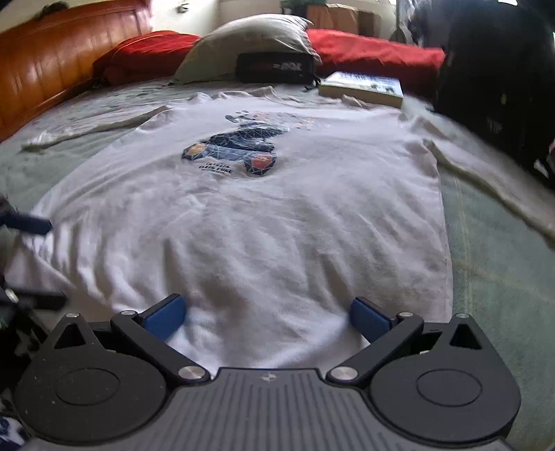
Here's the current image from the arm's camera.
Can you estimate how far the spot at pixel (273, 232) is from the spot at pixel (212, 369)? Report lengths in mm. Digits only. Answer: 100
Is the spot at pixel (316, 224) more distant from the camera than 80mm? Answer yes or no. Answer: yes
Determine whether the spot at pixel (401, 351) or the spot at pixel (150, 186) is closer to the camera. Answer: spot at pixel (401, 351)
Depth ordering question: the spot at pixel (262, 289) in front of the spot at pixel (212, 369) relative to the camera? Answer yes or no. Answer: no
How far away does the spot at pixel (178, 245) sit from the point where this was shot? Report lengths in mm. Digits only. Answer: 173
